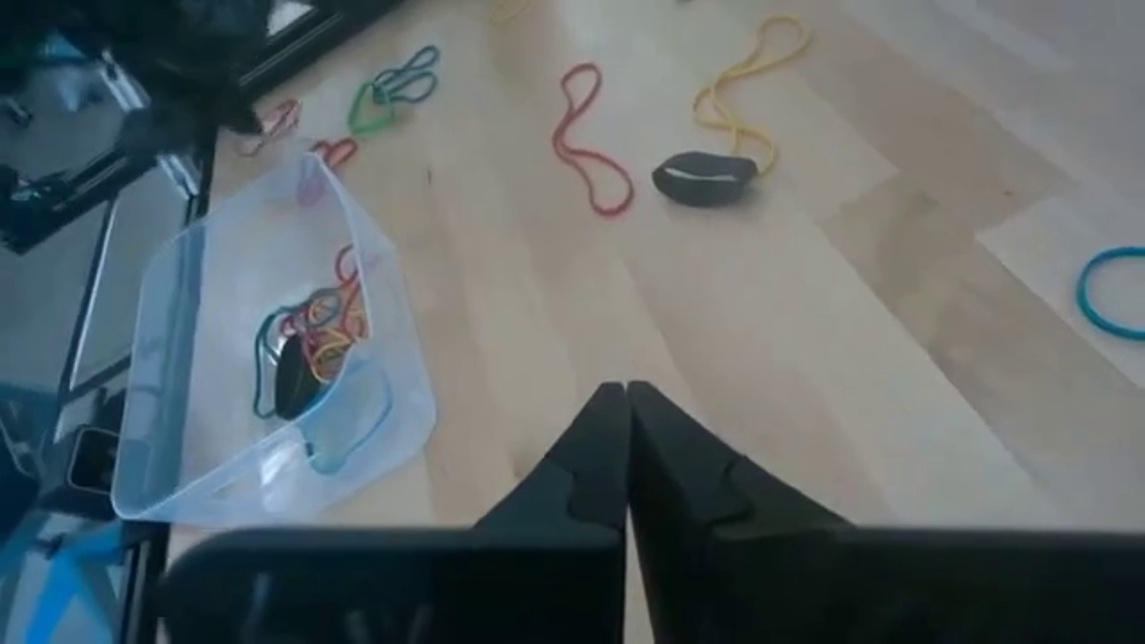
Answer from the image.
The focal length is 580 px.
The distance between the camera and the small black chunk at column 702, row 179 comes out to 12.1 in.
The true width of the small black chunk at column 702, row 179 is 1.1 in.
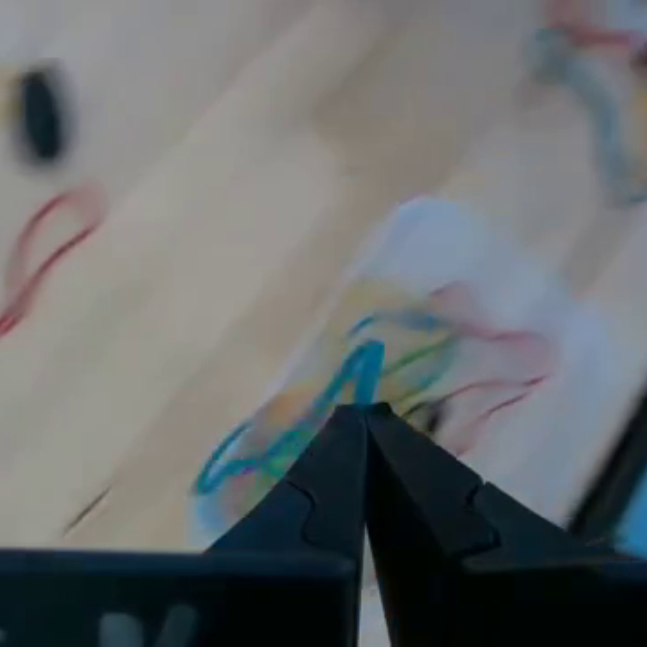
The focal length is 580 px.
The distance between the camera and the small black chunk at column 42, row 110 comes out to 12.9 in.
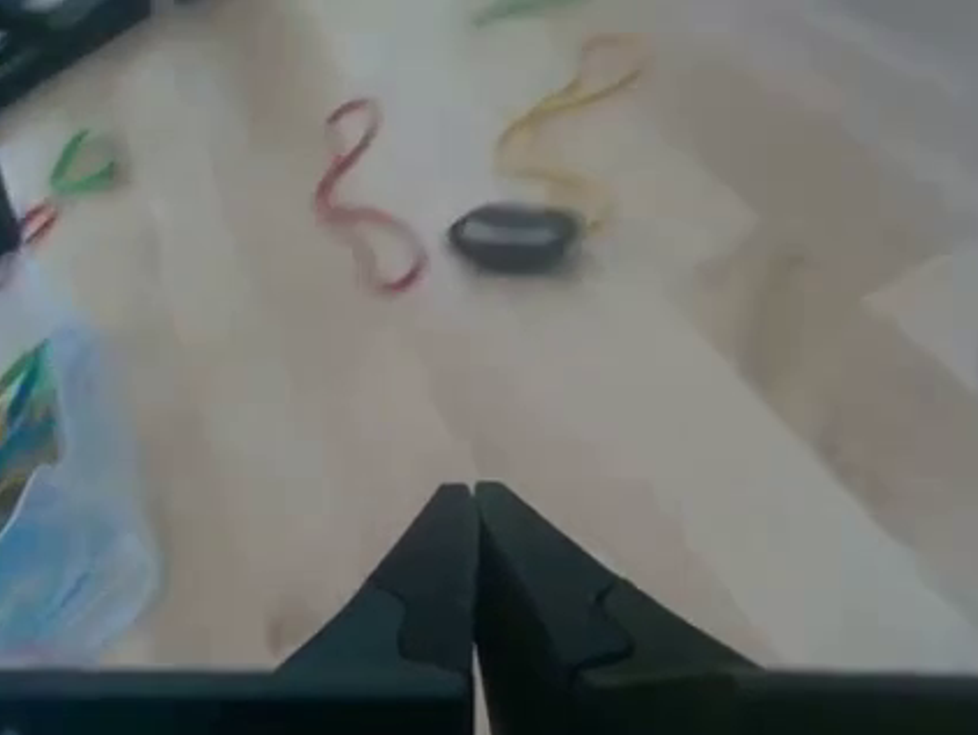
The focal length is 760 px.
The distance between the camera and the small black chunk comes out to 11.9 in.
